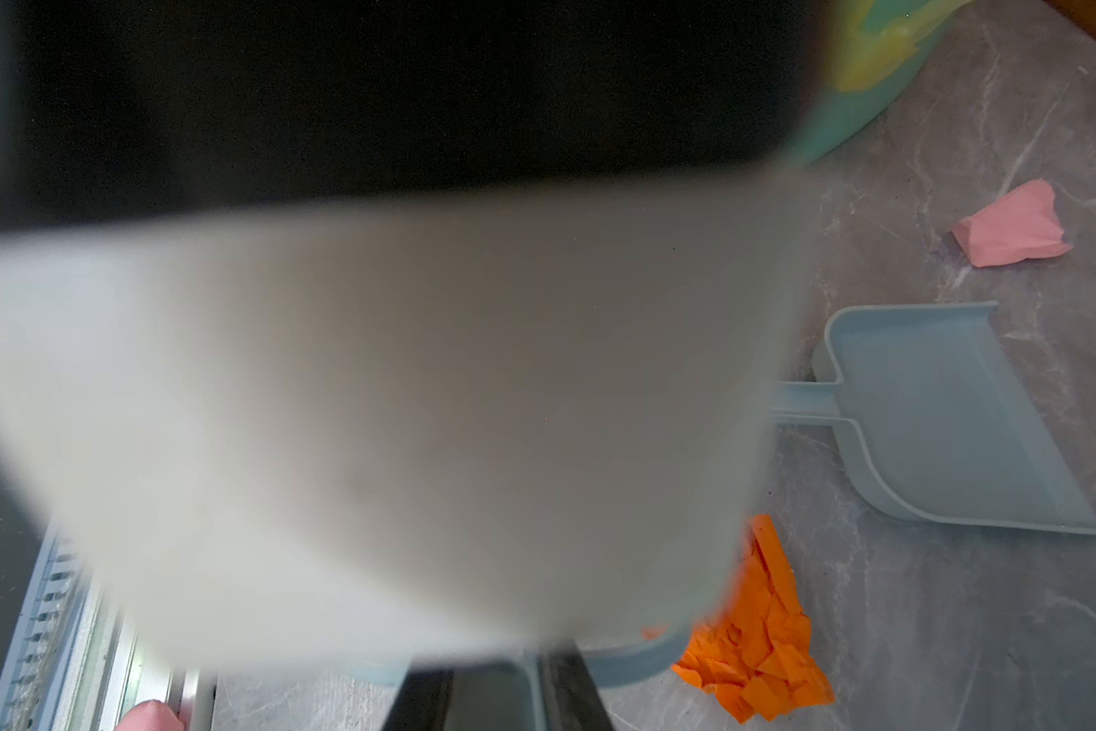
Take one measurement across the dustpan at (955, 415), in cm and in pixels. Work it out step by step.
True span ≈ 13.1 cm
Opposite edges: (947, 523), (964, 304)
Span in pixels = √((964 − 947)² + (523 − 304)²) = 220 px
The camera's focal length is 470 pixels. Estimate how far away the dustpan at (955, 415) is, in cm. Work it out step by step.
Distance from the camera = focal length × true span / span in pixels = 470 × 13.1 / 220 = 28.0 cm
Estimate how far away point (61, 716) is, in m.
0.271
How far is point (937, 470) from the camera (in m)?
0.254
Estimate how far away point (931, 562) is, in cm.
23.7
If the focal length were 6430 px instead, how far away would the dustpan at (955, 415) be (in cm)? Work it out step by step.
Distance from the camera = focal length × true span / span in pixels = 6430 × 13.1 / 220 = 382.9 cm
